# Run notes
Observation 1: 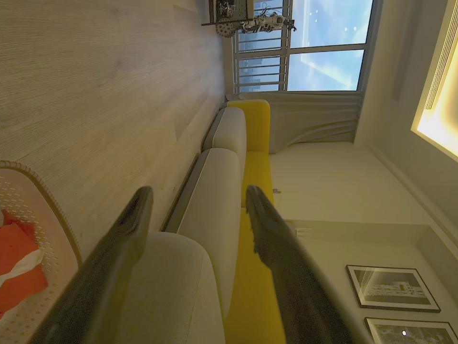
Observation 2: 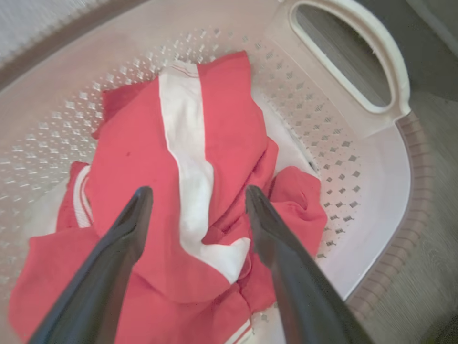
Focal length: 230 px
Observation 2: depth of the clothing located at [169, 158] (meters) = 0.15
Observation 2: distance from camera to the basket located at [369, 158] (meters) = 0.18
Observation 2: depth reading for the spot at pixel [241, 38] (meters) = 0.20
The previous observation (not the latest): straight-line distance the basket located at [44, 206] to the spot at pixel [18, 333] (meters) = 0.22
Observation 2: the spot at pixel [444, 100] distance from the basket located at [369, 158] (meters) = 0.34
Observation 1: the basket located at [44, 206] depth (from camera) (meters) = 0.36
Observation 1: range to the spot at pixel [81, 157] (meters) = 0.62
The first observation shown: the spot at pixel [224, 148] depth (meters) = 2.04
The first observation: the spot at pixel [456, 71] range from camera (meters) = 2.68
